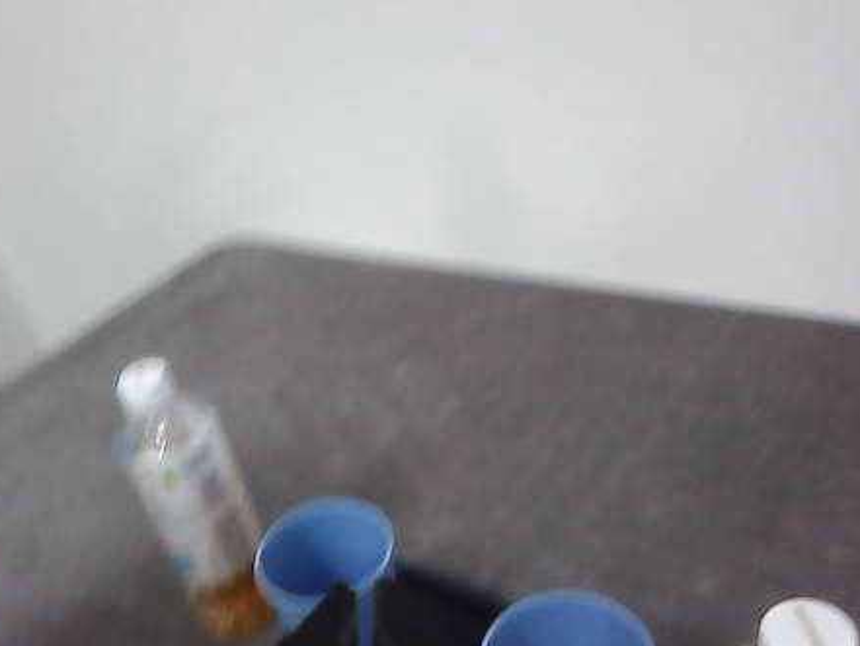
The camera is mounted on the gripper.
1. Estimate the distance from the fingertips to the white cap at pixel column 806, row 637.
Approx. 249 millimeters.
